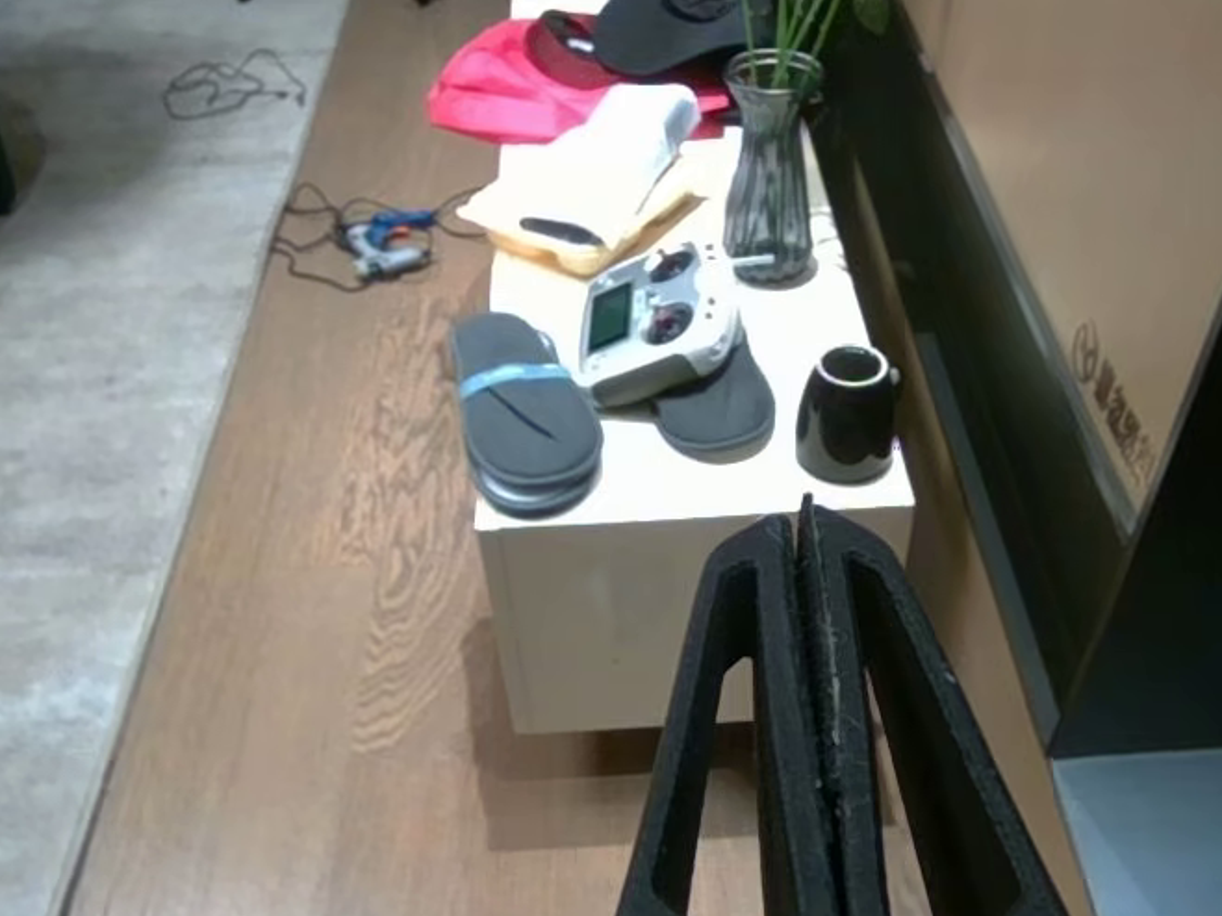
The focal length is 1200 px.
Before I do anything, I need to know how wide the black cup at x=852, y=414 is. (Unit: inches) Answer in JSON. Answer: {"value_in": 3.2}
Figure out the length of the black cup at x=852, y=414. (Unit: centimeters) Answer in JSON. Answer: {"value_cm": 12.1}
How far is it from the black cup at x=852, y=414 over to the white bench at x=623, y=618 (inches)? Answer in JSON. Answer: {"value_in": 11.1}
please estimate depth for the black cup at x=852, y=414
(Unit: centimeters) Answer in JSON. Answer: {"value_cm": 101.9}
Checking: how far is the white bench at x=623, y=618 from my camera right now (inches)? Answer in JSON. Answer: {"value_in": 43.7}
